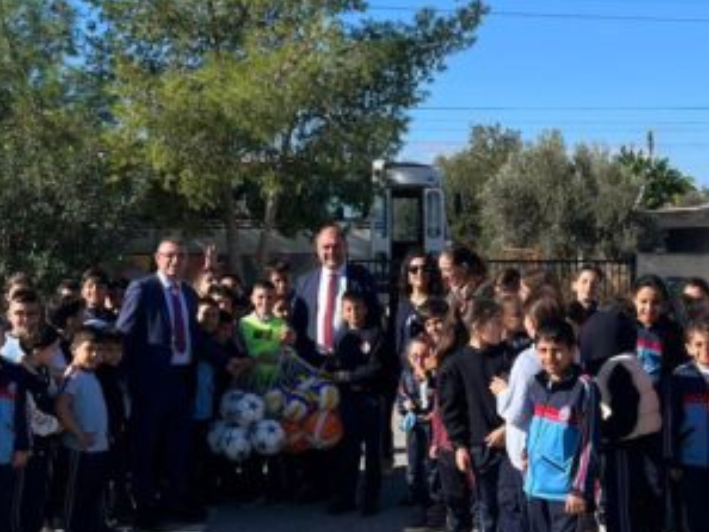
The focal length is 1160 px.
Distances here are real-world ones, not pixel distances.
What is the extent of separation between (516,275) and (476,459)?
6.32 ft

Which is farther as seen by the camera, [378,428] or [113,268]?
[113,268]

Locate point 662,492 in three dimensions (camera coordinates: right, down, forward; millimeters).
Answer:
(1756, 1295, 6586)

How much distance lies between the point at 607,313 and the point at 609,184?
33.8m

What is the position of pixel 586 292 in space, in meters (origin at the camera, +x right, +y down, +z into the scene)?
(1.47, 0.17, 7.38)

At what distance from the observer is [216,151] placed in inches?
804

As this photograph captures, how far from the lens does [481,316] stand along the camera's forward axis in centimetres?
646

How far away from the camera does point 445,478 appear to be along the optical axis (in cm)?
694

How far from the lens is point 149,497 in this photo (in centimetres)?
757

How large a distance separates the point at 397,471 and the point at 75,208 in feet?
30.9

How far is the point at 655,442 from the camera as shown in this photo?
20.6 feet

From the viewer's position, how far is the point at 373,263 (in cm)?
2287

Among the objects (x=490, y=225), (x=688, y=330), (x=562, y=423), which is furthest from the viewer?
(x=490, y=225)

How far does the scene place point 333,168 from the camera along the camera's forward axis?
2150cm

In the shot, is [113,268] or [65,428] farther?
[113,268]

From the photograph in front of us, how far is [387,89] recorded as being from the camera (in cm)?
2135

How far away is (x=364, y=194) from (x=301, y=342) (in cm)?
1930

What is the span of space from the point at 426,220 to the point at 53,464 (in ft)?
61.6

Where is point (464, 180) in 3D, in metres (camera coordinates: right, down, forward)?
(5.40, -4.20, 57.46)

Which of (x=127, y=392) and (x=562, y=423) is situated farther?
(x=127, y=392)

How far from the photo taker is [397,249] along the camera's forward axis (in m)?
25.6

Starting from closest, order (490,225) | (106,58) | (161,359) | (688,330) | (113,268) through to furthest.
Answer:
(688,330)
(161,359)
(113,268)
(106,58)
(490,225)

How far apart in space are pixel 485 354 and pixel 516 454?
3.14ft
